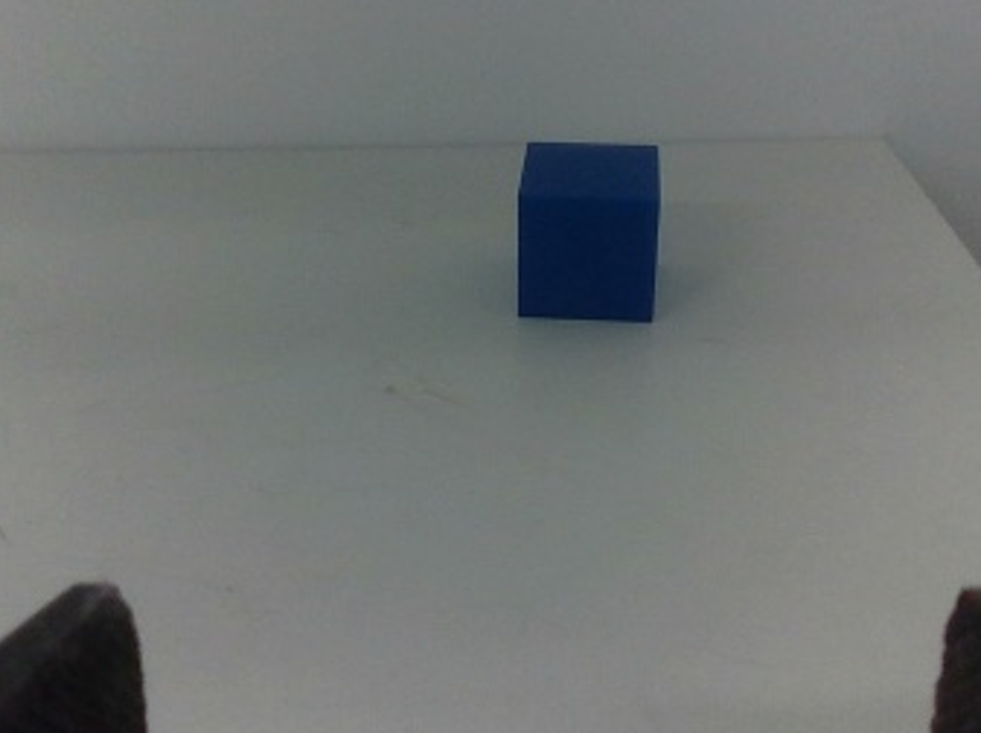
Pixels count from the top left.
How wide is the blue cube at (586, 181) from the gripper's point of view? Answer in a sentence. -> I'd estimate 4.9 centimeters.
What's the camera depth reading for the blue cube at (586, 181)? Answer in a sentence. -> It's about 47.5 centimeters away.
